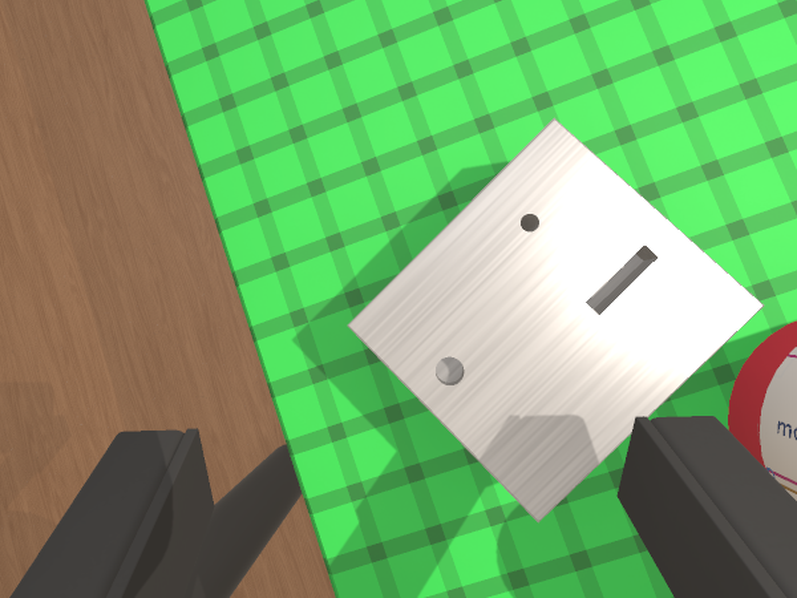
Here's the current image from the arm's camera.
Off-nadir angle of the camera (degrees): 4 deg
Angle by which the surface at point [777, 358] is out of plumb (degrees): 0 deg
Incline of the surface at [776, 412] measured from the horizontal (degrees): 90 deg
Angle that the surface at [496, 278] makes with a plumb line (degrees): 90 deg
